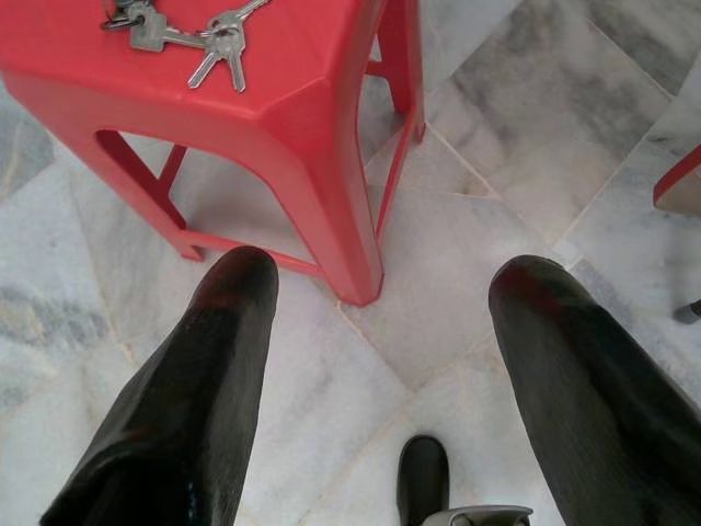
**Question:** quick check: pixel column 151, row 256 or the keys at column 226, row 45 closer to cam?
**Answer:** keys at column 226, row 45

**Question:** What's the camera depth reading for pixel column 50, row 424 in centimetres?
**Answer:** 68

**Question:** When you look at this photo, can you tell me which of the two, pixel column 507, row 479 or pixel column 37, row 344, is positioned farther away from the camera that took it?
**Answer:** pixel column 37, row 344

